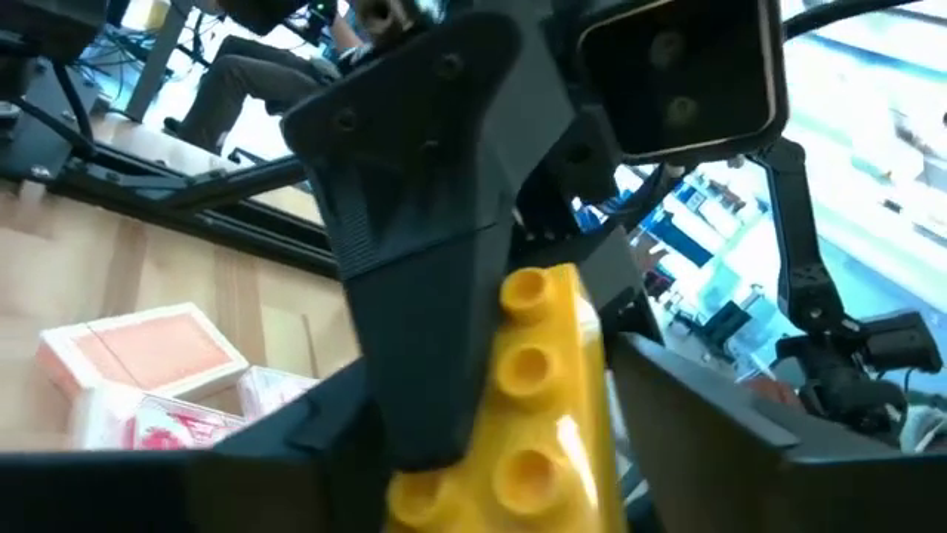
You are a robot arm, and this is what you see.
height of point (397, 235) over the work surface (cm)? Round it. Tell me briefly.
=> It's 24cm up.
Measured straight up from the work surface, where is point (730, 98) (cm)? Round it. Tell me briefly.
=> Its height is 30cm.
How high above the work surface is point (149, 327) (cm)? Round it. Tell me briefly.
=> Its height is 2cm.
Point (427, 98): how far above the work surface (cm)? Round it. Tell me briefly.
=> Its height is 26cm.
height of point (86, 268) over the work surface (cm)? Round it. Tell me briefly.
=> Its height is 0cm.
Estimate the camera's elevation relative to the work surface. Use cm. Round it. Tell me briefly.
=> It's 27cm up.
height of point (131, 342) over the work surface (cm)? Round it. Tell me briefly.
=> Its height is 2cm.
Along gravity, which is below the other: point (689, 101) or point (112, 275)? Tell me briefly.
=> Point (112, 275) is lower.
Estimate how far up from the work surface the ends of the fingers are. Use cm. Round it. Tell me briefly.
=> I'd estimate 22cm.
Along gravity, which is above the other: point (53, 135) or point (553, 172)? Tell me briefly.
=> Point (553, 172) is higher.
